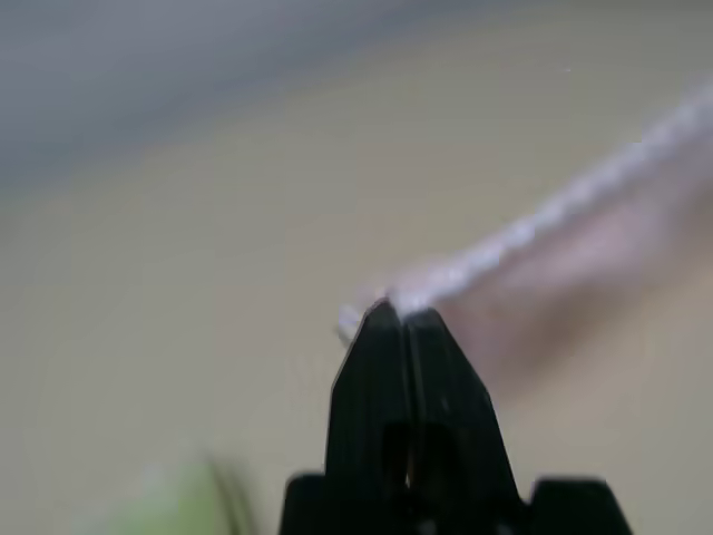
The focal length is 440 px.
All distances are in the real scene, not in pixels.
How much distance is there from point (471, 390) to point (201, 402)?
30.0cm

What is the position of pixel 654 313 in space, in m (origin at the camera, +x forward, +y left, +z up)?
(0.297, -0.202, -0.026)

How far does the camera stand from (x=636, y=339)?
28.4 centimetres

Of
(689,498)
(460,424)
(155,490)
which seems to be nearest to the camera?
(460,424)

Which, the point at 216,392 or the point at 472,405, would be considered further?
the point at 216,392

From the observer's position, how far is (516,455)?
241 millimetres

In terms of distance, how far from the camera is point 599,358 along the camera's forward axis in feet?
0.916

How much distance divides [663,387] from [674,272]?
107 mm

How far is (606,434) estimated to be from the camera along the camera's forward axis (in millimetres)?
239

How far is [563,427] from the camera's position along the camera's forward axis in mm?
248

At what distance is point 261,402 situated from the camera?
0.322m

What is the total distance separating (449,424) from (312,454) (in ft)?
0.735

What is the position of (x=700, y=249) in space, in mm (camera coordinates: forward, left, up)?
(329, -259, 20)

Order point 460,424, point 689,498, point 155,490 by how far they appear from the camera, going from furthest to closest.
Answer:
point 155,490, point 689,498, point 460,424

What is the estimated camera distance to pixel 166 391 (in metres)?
0.356

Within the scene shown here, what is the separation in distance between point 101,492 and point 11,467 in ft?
0.321

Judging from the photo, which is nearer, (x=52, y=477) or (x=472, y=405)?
(x=472, y=405)

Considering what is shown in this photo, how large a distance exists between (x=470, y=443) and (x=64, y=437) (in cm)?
37.9

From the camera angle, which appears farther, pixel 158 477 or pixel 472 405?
pixel 158 477

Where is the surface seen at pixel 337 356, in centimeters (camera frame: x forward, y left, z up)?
(34.0, 1.6, -6.3)

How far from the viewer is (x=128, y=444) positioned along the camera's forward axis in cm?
31.9

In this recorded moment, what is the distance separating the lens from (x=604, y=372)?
0.886 feet

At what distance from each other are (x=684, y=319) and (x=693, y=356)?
0.109 feet
